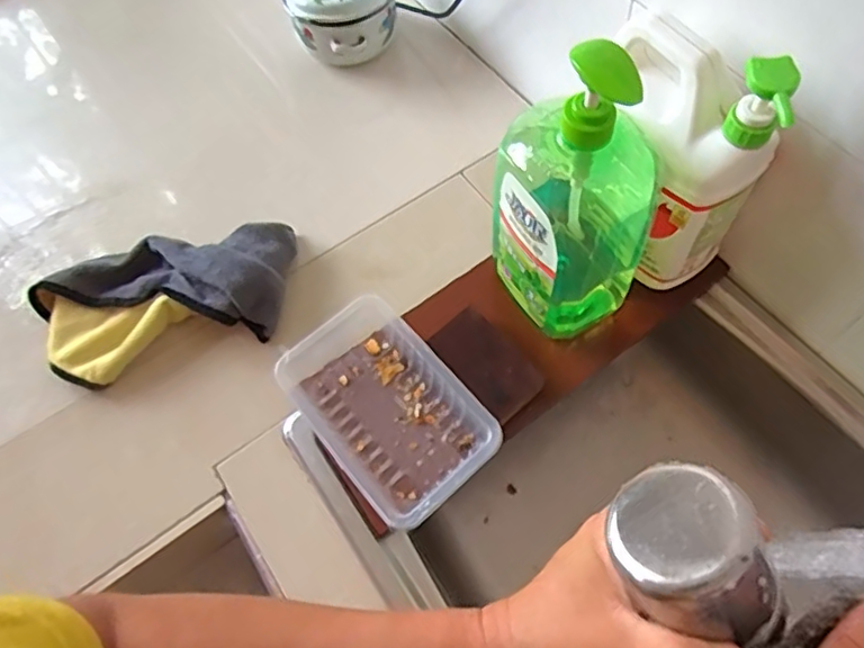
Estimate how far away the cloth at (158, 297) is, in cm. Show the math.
Edges: (34, 312), (296, 238)
True span ≈ 27.4 cm
Span in pixels = √((296 - 34)² + (312 - 238)²) = 272 px
Focal length ≈ 650 px
Distance from the camera = focal length × true span / span in pixels = 650 × 27.4 / 272 = 65.5 cm
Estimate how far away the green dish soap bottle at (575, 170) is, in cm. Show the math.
Edges: (573, 46), (573, 337)
True span ≈ 22.5 cm
Span in pixels = 337 - 46 = 291 px
Distance from the camera = focal length × true span / span in pixels = 650 × 22.5 / 291 = 50.3 cm
